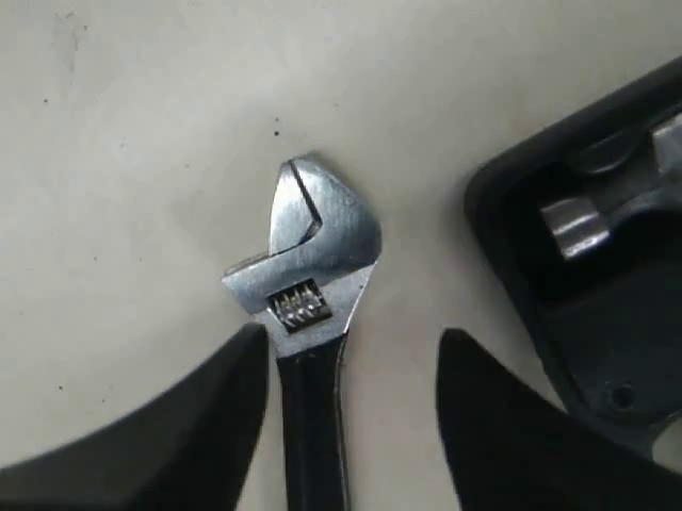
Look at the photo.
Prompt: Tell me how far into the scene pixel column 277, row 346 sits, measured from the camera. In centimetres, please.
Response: 17.6 cm.

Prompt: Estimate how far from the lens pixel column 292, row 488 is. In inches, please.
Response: 7.4 in.

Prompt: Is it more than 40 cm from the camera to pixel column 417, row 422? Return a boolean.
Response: False

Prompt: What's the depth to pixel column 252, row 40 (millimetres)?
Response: 152 mm.

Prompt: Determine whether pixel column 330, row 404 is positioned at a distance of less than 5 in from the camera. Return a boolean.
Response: False

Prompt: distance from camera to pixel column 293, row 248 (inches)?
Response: 6.5 in.

